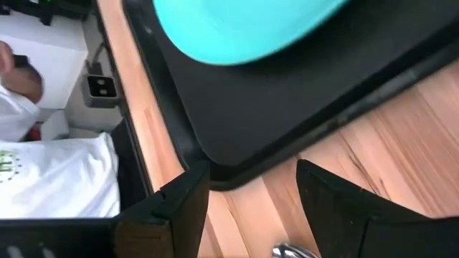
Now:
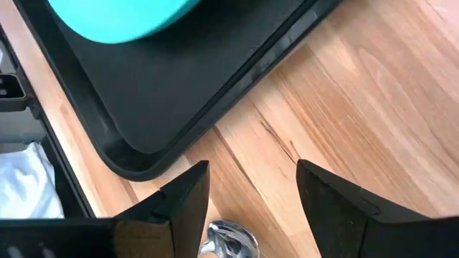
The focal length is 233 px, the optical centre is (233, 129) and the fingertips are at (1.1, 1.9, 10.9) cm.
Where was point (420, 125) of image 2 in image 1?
out of view
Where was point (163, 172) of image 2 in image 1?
[235, 188]
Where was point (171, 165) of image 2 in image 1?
[246, 185]
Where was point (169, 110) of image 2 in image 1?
[251, 130]
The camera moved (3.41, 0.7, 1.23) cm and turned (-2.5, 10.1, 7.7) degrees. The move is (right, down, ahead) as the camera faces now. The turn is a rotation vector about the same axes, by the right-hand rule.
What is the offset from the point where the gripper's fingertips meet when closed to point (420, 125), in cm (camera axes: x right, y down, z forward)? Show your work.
Match in image 1: out of view, so can't triangulate
Depth by eye ≈ 12.3 cm
Right of the camera = (x - centre x) · depth / focal length = (420 - 233) · 12.3 / 233 = 9.9 cm
Down from the camera = (y - centre y) · depth / focal length = (125 - 129) · 12.3 / 233 = -0.2 cm
From the fingertips = (right, down, depth) - fingertips = (9.9, -0.2, 12.3) - (1.1, 1.9, 10.9) = (8.8, -2.1, 1.4) cm
Between the fingers? no
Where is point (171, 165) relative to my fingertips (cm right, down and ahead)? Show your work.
Match in image 1: (246, 185)
Lens distortion: small
With the camera's turn undone = (246, 185) rotated by (2.5, -10.1, -7.7) degrees = (212, 175)
Disparity in x = 212 - 171 = 41 px
Pixels from centre = 212 - 233 = -21 px
Depth = (focal length · move right - pixels from centre · move ahead) / disparity = (233 · 3.41 - (-21) · 1.23) / 41 = (794.53 - (-25.83)) / 41 = 820.36 / 41 = 20.0 cm
Right of the camera = (x - centre x) · depth / focal length = (171 - 233) · 20.0 / 233 = -5.3 cm
Down from the camera = (y - centre y) · depth / focal length = (165 - 129) · 20.0 / 233 = 3.1 cm
From the fingertips = (right, down, depth) - fingertips = (-5.3, 3.1, 20.0) - (1.1, 1.9, 10.9) = (-6.4, 1.2, 9.1) cm
Between the fingers? no
